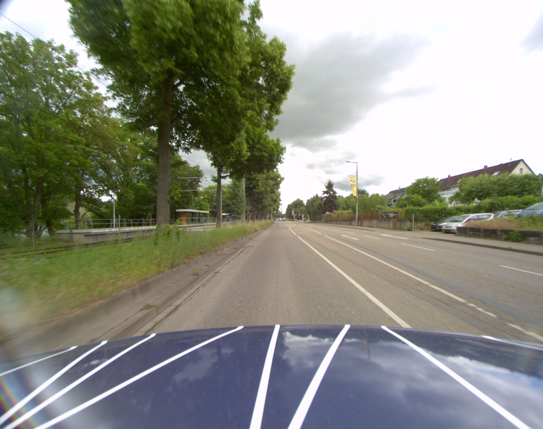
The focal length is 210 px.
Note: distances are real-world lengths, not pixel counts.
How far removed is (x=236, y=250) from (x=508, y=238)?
14813 mm

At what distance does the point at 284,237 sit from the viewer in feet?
61.2

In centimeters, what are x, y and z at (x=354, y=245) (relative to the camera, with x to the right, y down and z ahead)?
(507, 186, 1239)

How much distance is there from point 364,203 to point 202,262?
40898 millimetres

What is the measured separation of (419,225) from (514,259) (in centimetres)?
1541

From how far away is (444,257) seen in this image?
26.3 feet

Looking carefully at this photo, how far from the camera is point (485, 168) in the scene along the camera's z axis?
48.4 metres

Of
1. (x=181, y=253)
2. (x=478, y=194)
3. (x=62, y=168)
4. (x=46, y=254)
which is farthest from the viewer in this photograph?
(x=478, y=194)

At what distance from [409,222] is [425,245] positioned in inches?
467

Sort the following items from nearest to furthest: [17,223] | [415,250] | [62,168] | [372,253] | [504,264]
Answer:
1. [504,264]
2. [372,253]
3. [415,250]
4. [17,223]
5. [62,168]

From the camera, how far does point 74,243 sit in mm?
16885

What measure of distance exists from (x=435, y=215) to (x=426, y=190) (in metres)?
40.0

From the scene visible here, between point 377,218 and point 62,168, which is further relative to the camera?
point 377,218

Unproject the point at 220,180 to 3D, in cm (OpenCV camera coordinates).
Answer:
(-392, -259, 1631)

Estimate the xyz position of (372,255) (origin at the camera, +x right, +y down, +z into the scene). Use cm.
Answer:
(428, 176, 858)

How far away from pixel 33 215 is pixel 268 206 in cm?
3857

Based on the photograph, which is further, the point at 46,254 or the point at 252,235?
the point at 252,235

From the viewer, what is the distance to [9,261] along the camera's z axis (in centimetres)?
925

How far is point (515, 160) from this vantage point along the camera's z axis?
42.7m

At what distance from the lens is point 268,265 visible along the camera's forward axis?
7675mm

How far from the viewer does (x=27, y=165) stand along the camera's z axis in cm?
1583

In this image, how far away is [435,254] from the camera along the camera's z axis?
29.0 feet

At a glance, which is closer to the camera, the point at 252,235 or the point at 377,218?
the point at 252,235
